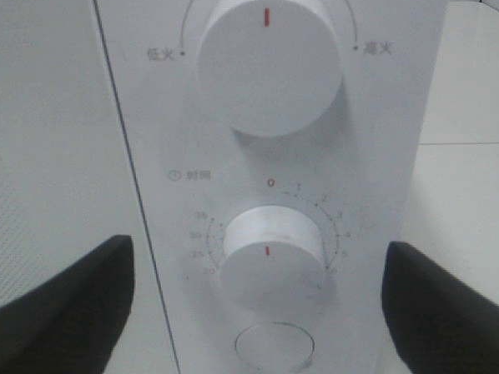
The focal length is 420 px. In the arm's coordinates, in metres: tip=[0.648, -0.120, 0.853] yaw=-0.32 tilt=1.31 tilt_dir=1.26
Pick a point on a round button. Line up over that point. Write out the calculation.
Round button: pixel (274, 347)
Spot straight below the gripper: below the image
Gap right in the image ≈ 0.004 m
Gap up in the image ≈ 0.022 m
Image right, in the arm's axes = (cos(yaw), sin(yaw)) = (cos(-0.32), sin(-0.32)) = (0.949, -0.315)
Image up, in the arm's axes = (-sin(yaw), cos(yaw)) = (0.315, 0.949)
Move = gap right · image right + gap up · image up = 0.004 · (0.949, -0.315) + 0.022 · (0.315, 0.949) = (0.011, 0.020) m
Goal = tip + move = (0.648, -0.120) + (0.011, 0.020) = (0.659, -0.100) m
Distance to move = √(0.011² + 0.020²) = 0.023 m
Already lined up (within 0.02 m)? 0.023 ≥ 0.02, so no
